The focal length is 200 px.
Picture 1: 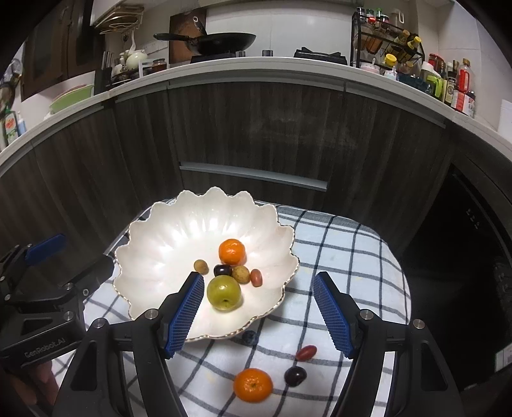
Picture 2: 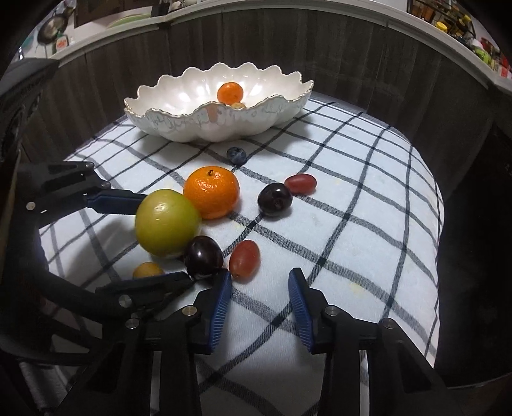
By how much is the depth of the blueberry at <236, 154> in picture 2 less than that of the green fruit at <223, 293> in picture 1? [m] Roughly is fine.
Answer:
0.04
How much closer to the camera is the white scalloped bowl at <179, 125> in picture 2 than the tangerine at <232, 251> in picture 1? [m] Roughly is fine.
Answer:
0.13
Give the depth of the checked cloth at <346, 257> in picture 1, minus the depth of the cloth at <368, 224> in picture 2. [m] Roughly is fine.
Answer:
0.18
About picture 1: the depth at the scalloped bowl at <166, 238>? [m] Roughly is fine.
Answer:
0.34
